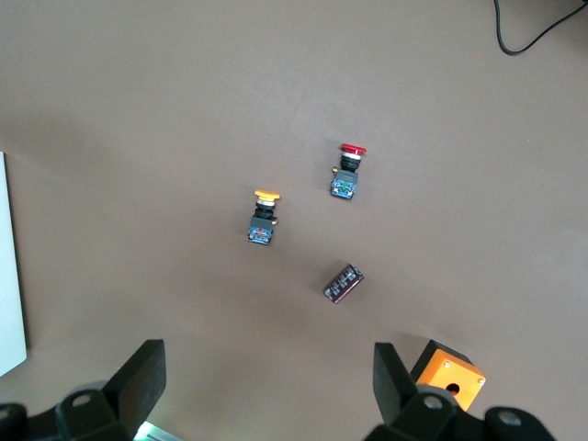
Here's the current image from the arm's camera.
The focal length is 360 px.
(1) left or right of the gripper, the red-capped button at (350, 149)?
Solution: right
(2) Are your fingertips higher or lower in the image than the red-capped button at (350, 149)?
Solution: lower
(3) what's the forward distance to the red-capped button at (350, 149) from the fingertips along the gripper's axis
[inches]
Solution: 14.5
